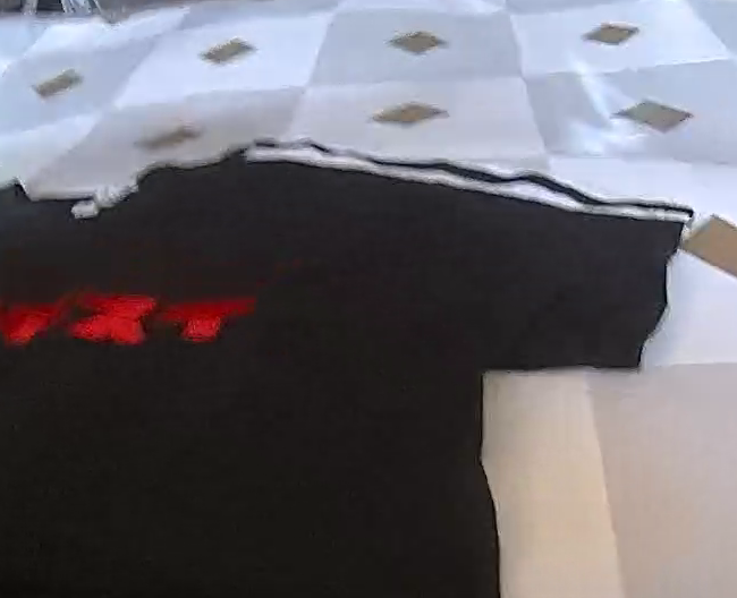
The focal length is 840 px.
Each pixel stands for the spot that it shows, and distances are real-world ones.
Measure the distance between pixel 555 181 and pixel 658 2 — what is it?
0.418m

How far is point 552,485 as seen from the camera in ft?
0.925

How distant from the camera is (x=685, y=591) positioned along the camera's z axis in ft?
0.790

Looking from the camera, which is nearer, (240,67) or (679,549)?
(679,549)

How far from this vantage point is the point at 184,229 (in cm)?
43.4

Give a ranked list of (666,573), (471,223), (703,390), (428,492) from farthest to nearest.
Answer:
(471,223) → (703,390) → (428,492) → (666,573)

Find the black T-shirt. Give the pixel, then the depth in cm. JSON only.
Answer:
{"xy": [130, 430], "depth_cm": 31.7}

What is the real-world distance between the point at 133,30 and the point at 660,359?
0.719 meters

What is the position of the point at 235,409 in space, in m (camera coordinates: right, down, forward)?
(-0.051, 0.041, 0.322)

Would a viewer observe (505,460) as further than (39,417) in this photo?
No

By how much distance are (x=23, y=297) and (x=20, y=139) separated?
312 mm

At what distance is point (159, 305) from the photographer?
1.261 ft

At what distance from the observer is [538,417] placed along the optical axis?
30.9 centimetres

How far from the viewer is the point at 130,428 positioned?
1.045 ft

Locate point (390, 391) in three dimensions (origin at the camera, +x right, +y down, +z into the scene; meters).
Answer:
(0.008, 0.035, 0.319)

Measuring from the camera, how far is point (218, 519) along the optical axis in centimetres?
27.7

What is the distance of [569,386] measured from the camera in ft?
1.056

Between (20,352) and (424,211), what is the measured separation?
205 millimetres
